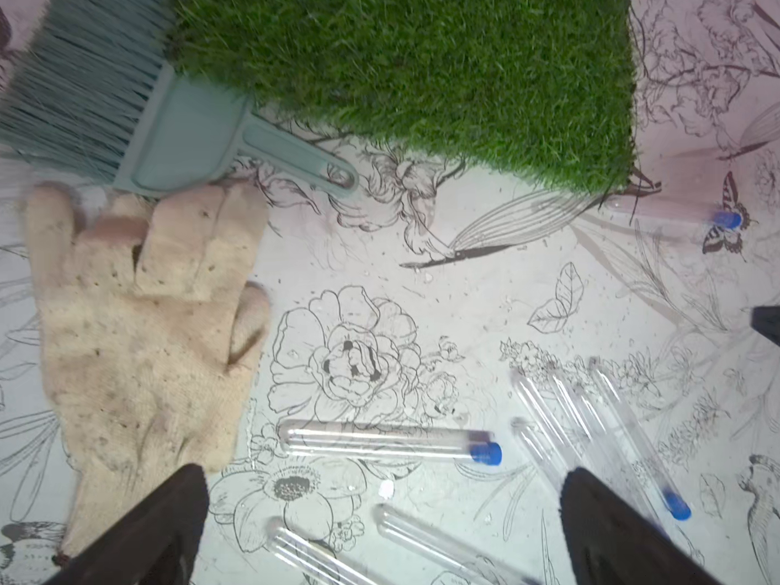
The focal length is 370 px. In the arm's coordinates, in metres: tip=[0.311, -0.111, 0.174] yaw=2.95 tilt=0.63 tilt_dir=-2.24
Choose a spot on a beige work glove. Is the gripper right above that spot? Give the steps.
Beige work glove: at (152, 310)
Going straight down, the gripper lands at: (311, 378)
Error right in the image ≈ -0.091 m
Error up in the image ≈ 0.043 m
Image right, in the arm's axes = (cos(yaw), sin(yaw)) = (cos(2.95), sin(2.95)) = (-0.982, 0.190)
Image up, in the arm's axes = (-sin(yaw), cos(yaw)) = (-0.190, -0.982)
Move = error right × image right + error up × image up = -0.091 × (-0.982, 0.190) + 0.043 × (-0.190, -0.982) = (0.081, -0.060) m
New position = tip + move = (0.311, -0.111) + (0.081, -0.060) = (0.392, -0.171) m
Distance to move = √(0.081² + (-0.060)²) = 0.101 m
Lined up (within 0.02 m)? 0.101 ≥ 0.02, so no
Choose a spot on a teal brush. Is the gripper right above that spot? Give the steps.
Teal brush: at (101, 115)
Going straight down, the gripper lands at: (311, 378)
Error right in the image ≈ -0.120 m
Error up in the image ≈ 0.148 m
Image right, in the arm's axes = (cos(yaw), sin(yaw)) = (cos(2.95), sin(2.95)) = (-0.982, 0.190)
Image up, in the arm's axes = (-sin(yaw), cos(yaw)) = (-0.190, -0.982)
Move = error right × image right + error up × image up = -0.120 × (-0.982, 0.190) + 0.148 × (-0.190, -0.982) = (0.090, -0.168) m
New position = tip + move = (0.311, -0.111) + (0.090, -0.168) = (0.401, -0.279) m
Distance to move = √(0.090² + (-0.168)²) = 0.191 m
Lined up (within 0.02 m)? 0.191 ≥ 0.02, so no
